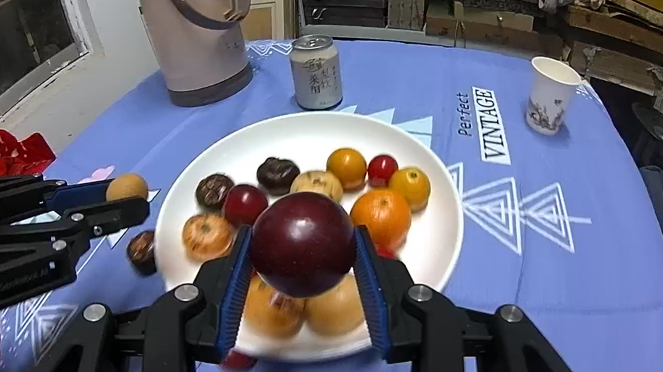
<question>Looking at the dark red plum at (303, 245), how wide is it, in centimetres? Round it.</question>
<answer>About 4 centimetres.</answer>
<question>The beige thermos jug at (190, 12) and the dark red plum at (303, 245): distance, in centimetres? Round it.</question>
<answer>About 39 centimetres.</answer>
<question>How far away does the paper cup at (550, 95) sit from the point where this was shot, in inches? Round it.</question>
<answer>About 11 inches.</answer>
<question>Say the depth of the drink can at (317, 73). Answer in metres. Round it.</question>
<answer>About 0.38 metres.</answer>
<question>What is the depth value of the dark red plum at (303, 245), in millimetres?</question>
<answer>About 101 millimetres.</answer>
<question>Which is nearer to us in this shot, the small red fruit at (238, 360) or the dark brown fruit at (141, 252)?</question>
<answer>The small red fruit.</answer>
